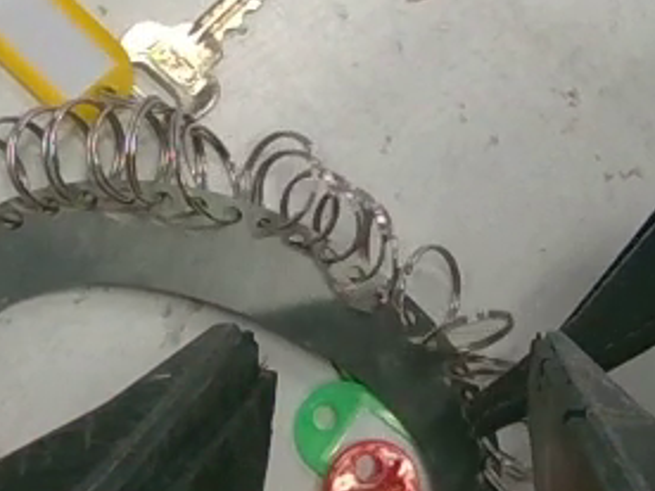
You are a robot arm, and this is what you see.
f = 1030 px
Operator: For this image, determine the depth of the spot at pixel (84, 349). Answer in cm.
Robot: ~22.1 centimetres
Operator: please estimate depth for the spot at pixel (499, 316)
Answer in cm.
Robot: ~26.4 centimetres
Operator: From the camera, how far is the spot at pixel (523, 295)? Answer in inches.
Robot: ~10.6 inches
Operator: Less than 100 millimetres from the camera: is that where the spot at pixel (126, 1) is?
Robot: no
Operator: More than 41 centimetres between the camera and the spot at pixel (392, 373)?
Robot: no
